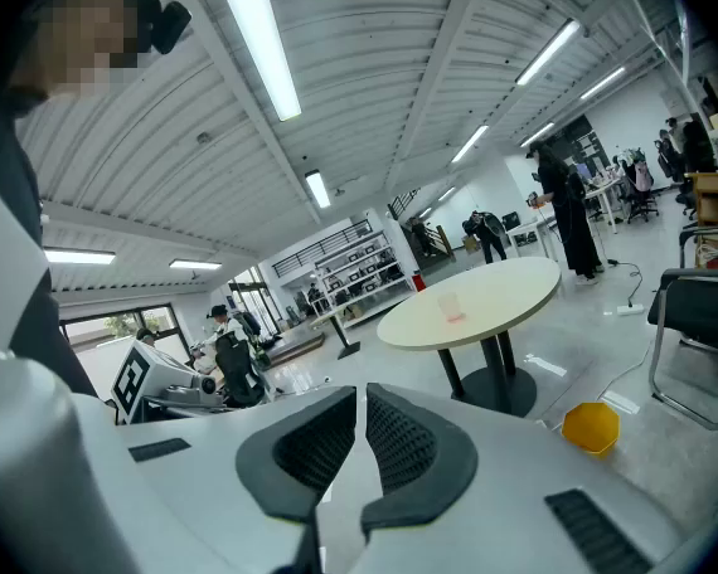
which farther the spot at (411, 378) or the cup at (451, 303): spot at (411, 378)
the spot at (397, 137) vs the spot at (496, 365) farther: spot at (397, 137)
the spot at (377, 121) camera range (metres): 2.18
